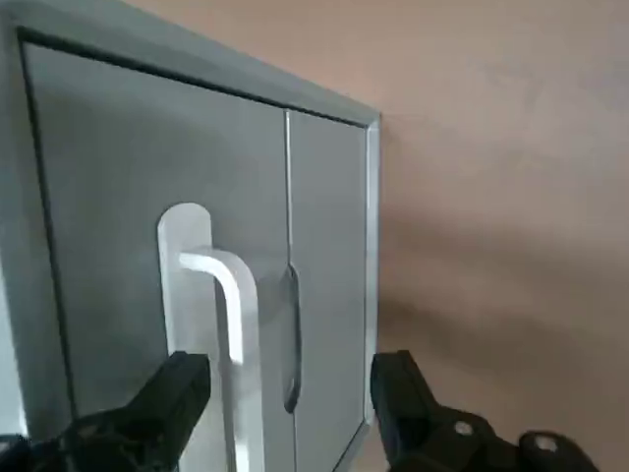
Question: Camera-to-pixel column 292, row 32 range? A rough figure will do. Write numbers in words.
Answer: three hundred ninety-eight millimetres

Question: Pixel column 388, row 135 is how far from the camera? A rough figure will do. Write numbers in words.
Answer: three hundred seventy-one millimetres

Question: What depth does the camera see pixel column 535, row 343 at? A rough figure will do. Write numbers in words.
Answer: three hundred forty-three millimetres

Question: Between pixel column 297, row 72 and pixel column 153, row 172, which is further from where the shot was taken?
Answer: pixel column 297, row 72

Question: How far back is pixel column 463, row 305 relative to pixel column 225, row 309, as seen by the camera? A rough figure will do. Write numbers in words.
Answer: one hundred eighty-two millimetres

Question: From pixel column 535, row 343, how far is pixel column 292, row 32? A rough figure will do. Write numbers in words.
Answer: three hundred eighty-nine millimetres

